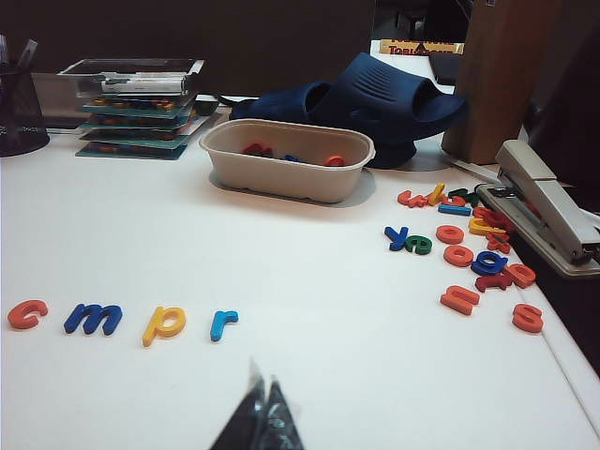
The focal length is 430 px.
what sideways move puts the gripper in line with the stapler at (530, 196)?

The left/right displacement of the stapler at (530, 196) relative to the tool tip is 212 mm right.

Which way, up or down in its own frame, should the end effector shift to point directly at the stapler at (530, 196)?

In the gripper frame, pointing straight at the stapler at (530, 196) requires the gripper to move down.

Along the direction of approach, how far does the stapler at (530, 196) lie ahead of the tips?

To be level with the stapler at (530, 196), the gripper must still advance 296 mm.

